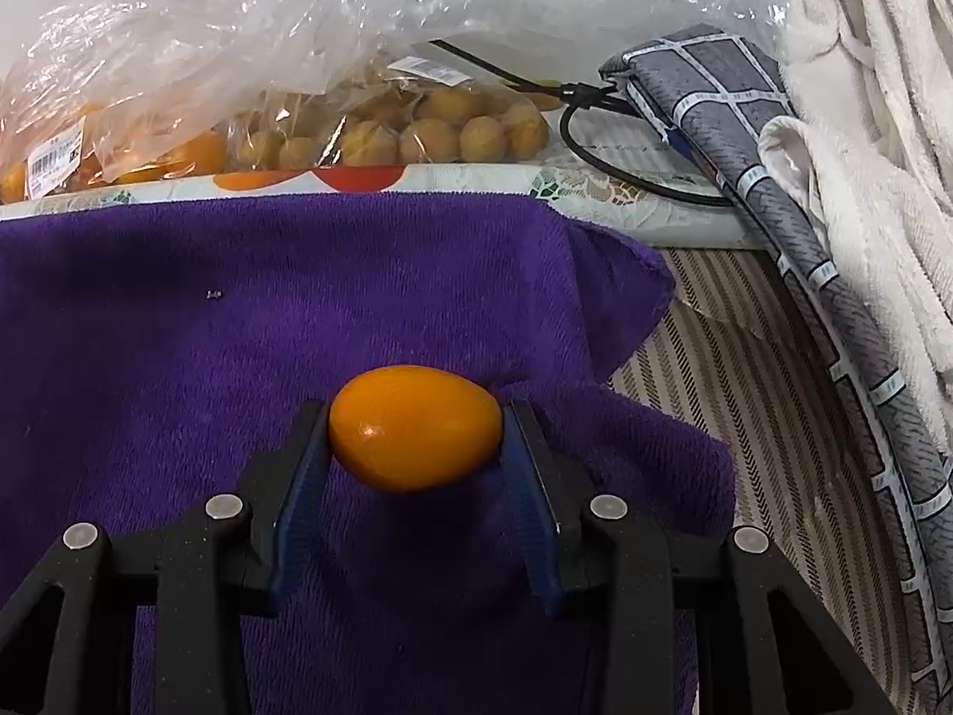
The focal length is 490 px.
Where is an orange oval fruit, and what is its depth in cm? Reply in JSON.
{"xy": [404, 427], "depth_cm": 10.5}
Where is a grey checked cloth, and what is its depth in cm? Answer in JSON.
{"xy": [705, 89], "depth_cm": 16.6}
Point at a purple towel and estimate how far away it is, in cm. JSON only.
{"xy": [120, 355], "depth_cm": 16.5}
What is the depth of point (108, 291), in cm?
18.2
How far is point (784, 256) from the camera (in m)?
0.137
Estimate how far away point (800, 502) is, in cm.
11.7
